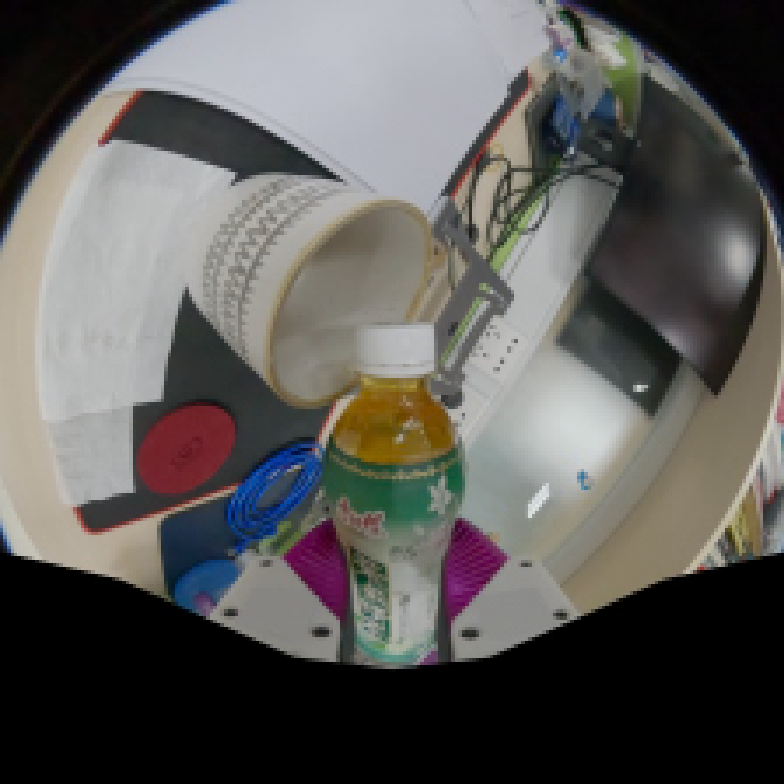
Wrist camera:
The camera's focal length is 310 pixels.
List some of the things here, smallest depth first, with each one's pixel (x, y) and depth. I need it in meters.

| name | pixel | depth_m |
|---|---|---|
| white patterned mug | [285, 267] | 0.073 |
| red round coaster | [183, 449] | 0.174 |
| blue coiled cable | [246, 523] | 0.307 |
| gray metal bracket | [481, 281] | 0.340 |
| black cable | [509, 204] | 0.369 |
| white power strip | [502, 348] | 0.451 |
| white power strip | [474, 404] | 0.475 |

